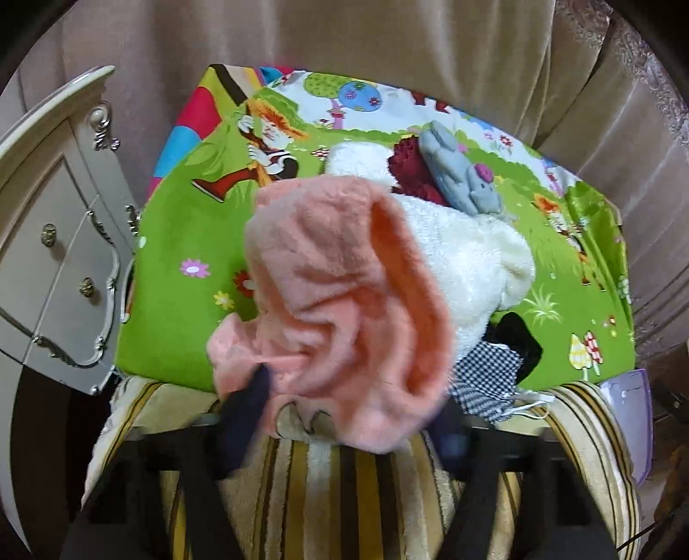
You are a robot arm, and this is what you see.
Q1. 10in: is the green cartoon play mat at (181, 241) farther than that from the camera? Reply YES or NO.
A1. NO.

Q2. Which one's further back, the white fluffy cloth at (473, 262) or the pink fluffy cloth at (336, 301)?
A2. That would be the white fluffy cloth.

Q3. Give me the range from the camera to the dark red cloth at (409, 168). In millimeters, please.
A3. Roughly 212mm from the viewpoint.

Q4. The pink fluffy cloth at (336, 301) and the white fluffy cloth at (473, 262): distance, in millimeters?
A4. Around 138mm, point to point.

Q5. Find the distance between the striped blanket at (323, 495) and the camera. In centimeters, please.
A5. About 10.0cm from the camera.

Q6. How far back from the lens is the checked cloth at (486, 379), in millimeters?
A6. Maybe 179mm.

